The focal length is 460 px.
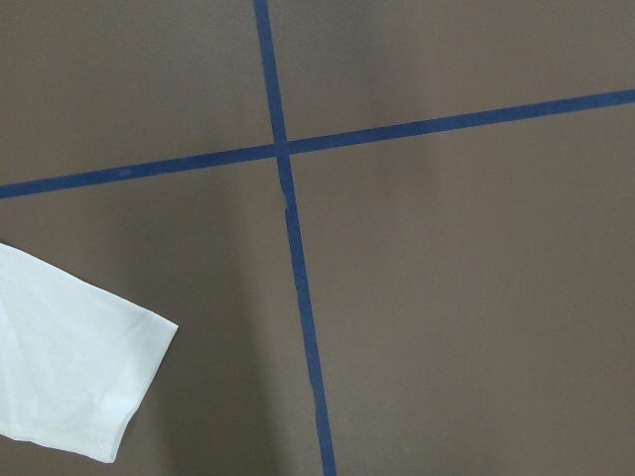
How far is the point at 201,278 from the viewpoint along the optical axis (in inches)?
13.79

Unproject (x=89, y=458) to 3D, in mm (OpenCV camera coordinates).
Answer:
(-179, 173, 357)

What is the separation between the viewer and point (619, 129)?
1.126 feet

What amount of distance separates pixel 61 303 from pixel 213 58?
221 mm

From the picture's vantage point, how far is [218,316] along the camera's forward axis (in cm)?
35.1

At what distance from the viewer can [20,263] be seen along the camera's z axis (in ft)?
1.152

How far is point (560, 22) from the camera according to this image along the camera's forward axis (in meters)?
0.340

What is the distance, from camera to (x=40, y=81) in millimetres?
346

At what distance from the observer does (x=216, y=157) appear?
1.135 ft

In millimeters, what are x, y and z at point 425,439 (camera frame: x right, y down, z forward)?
(82, 157, 353)

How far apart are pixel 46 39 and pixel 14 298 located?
0.199 m

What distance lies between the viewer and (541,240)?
1.138ft

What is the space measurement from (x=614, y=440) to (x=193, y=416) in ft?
1.068

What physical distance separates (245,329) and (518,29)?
1.001 ft

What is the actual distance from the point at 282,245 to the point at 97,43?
0.675ft

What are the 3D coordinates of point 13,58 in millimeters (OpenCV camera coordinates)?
(-231, -135, 345)

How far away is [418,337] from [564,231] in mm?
136

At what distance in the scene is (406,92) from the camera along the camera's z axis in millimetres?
343
